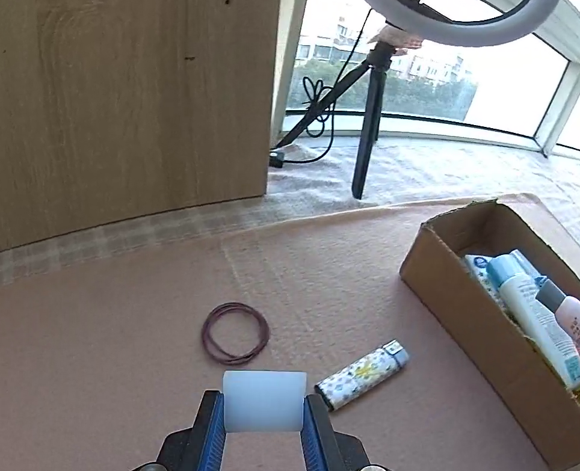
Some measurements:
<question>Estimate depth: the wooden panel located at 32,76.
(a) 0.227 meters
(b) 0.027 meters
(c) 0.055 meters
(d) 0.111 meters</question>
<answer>a</answer>
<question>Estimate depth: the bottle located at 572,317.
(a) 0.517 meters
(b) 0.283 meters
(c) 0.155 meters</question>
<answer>c</answer>
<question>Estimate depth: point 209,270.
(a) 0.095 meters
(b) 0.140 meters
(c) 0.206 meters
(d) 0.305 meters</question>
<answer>d</answer>
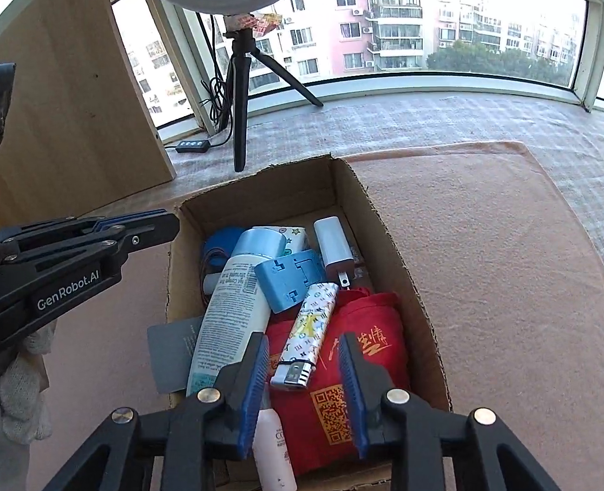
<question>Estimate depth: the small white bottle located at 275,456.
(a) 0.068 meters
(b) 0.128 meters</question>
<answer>b</answer>
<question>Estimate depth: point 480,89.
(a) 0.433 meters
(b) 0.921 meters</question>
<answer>a</answer>
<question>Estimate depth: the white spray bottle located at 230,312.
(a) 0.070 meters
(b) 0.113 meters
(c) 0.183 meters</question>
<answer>c</answer>
